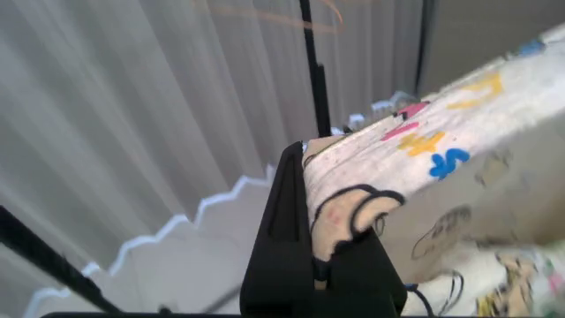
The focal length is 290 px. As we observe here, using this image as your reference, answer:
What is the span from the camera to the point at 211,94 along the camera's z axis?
1217mm

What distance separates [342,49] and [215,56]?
666mm

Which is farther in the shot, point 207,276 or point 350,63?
point 350,63

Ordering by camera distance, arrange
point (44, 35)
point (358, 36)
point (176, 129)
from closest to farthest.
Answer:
1. point (44, 35)
2. point (176, 129)
3. point (358, 36)

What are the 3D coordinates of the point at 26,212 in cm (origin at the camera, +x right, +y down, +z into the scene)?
(-94.0, 18.8, 104.7)

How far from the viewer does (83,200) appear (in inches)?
45.14

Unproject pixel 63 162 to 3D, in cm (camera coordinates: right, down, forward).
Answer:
(-79.9, 0.5, 104.0)

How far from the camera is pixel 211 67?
1.159m

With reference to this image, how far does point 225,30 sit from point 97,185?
2.632 ft

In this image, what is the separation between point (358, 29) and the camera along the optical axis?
1.454 meters

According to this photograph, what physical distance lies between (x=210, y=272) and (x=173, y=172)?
464mm

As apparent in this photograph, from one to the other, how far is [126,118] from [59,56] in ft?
0.911

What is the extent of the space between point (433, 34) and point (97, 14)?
1.496 metres

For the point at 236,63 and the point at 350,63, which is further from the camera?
the point at 350,63

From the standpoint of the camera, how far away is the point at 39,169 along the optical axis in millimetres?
1006

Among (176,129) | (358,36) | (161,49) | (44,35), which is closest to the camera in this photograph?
(44,35)

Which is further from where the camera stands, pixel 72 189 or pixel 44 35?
pixel 72 189

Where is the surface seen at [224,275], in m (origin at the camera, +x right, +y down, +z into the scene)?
(-0.231, 0.467, 1.175)

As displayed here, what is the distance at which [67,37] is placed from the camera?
88.2cm

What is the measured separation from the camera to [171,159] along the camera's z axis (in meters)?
1.261

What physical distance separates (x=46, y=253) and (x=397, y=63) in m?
1.869

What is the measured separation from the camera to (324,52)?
4.624ft

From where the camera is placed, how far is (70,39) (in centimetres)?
88.7
